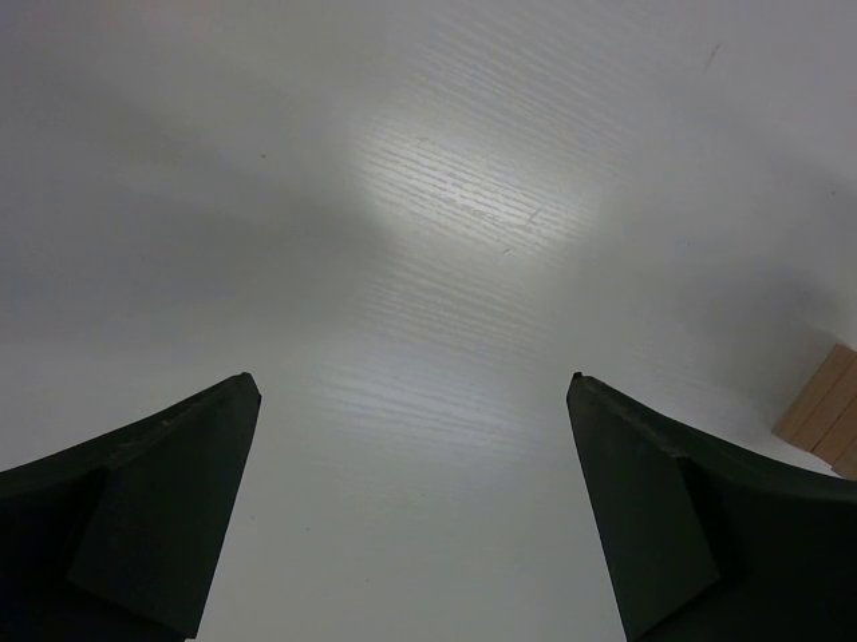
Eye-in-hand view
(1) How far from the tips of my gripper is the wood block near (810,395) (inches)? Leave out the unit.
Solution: 13.2
